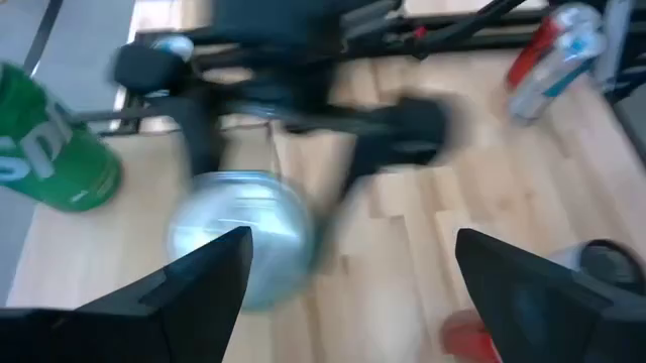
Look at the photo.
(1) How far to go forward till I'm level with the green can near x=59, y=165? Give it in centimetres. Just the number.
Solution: 10.9
